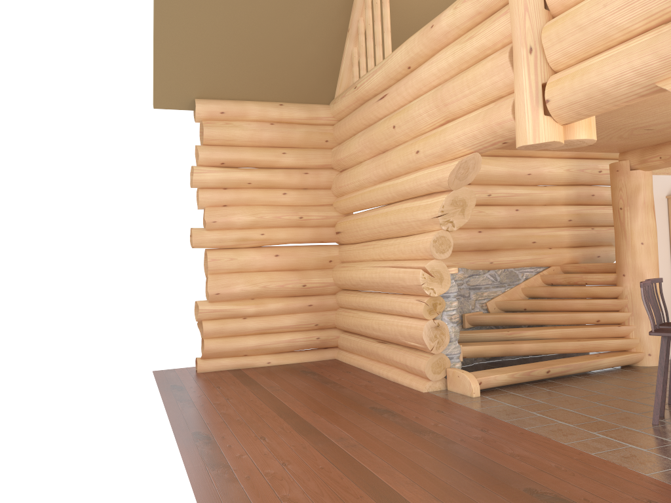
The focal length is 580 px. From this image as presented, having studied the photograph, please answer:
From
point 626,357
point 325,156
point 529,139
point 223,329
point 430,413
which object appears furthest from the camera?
point 325,156

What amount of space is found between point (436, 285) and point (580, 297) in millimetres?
2947

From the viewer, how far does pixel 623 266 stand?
8.30 m

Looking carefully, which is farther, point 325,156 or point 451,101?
point 325,156

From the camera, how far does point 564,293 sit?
29.0 feet

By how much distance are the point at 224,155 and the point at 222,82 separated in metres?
1.17

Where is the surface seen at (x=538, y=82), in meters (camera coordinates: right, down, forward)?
(1.77, -1.47, 5.06)

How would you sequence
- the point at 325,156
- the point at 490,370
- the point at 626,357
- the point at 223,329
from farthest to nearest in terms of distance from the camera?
the point at 325,156
the point at 223,329
the point at 626,357
the point at 490,370

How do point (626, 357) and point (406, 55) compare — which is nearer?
point (406, 55)

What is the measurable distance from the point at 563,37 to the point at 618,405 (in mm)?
3808

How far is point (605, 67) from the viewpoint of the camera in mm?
4363

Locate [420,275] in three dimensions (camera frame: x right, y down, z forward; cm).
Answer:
(104, 29, 710)

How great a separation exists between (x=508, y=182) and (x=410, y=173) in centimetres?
238

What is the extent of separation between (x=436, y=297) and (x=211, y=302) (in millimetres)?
3881

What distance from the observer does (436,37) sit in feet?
22.1

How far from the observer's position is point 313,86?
9.81m

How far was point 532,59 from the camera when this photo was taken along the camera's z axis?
5073 mm

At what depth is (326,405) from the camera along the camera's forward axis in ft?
21.9

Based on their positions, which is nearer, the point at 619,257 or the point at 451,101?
the point at 451,101

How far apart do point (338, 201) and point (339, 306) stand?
1802 millimetres

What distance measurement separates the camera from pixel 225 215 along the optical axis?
30.7 ft

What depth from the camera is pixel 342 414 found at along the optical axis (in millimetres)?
6249

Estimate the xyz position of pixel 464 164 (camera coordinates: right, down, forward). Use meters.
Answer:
(1.42, -0.96, 6.36)
